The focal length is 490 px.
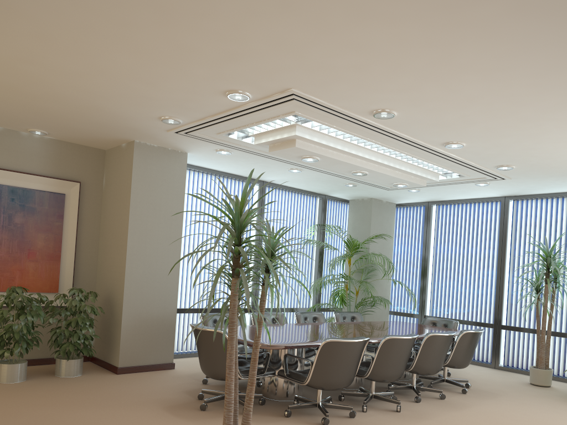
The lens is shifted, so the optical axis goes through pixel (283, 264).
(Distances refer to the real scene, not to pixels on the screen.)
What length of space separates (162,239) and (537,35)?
196 inches

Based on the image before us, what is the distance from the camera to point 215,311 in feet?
26.5

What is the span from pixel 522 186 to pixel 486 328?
2.65 metres

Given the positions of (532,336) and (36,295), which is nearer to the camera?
(36,295)

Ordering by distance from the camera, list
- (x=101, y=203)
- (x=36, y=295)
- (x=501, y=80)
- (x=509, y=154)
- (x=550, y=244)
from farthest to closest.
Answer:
(x=550, y=244) → (x=101, y=203) → (x=36, y=295) → (x=509, y=154) → (x=501, y=80)

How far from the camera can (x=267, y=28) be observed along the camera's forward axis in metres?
3.18

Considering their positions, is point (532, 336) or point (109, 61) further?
point (532, 336)

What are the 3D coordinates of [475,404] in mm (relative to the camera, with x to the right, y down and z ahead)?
(2342, 1710, 5943)

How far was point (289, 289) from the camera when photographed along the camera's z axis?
931 cm

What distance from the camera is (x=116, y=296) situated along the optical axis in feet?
21.3

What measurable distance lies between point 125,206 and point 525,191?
6268 mm

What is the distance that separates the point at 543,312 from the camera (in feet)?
23.9

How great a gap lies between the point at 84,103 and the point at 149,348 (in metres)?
3.23

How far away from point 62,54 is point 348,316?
579cm

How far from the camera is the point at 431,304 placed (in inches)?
382

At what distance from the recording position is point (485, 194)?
28.0 feet

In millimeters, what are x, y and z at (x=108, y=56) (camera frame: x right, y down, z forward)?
(-1355, -1611, 3786)

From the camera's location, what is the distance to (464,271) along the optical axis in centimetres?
922

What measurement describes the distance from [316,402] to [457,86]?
327cm

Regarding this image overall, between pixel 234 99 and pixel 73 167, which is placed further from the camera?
pixel 73 167

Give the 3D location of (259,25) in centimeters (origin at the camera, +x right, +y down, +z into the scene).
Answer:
(-15, -154, 315)

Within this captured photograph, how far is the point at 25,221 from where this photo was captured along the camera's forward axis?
6.32 m

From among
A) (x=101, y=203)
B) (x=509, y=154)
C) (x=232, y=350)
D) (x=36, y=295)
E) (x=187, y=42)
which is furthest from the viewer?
(x=101, y=203)
